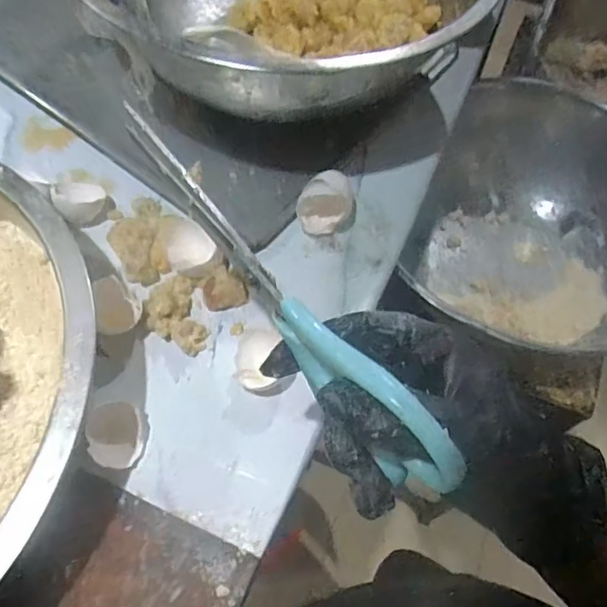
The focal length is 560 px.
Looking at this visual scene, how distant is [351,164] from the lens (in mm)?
484

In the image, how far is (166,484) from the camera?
1.187 feet

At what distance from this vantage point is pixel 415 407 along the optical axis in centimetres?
20.6

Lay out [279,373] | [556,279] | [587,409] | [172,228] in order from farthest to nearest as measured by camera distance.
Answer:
[556,279] → [587,409] → [172,228] → [279,373]

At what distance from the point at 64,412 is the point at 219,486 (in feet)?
0.368

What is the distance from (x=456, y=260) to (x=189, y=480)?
0.395 m

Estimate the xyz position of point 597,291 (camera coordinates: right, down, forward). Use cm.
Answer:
(30.3, -1.3, 57.7)

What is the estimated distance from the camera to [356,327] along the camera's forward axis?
0.845 feet

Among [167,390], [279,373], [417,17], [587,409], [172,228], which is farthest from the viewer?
[587,409]

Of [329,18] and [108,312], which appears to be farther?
[329,18]

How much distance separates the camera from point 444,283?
1.997 feet

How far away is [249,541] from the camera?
1.134 feet

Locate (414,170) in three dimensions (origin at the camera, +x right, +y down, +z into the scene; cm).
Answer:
(9.8, -11.8, 49.7)

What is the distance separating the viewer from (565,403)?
0.545 metres

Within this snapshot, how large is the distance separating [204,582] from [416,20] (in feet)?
1.530

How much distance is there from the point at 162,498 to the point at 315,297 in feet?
0.586

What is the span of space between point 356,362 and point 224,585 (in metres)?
0.197

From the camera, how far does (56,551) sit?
0.340 meters

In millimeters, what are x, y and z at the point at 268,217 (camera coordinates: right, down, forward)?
(-28, -70, 455)

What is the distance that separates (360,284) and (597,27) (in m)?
0.615

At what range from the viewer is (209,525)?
13.79 inches

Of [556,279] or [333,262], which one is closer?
[333,262]

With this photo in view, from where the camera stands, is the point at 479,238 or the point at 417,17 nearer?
the point at 417,17
